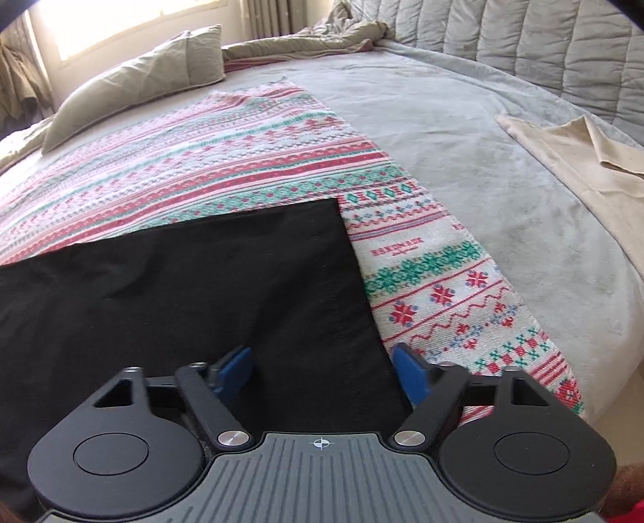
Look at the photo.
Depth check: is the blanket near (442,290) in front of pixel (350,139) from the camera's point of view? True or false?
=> true
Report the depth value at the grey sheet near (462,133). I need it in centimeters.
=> roughly 33.8 cm
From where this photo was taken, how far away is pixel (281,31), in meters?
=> roughly 1.730 m
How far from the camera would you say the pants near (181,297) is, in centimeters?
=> roughly 17.6 cm
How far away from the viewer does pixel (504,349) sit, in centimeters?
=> roughly 14.1 cm
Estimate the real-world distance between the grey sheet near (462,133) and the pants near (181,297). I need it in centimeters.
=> roughly 38.2 cm
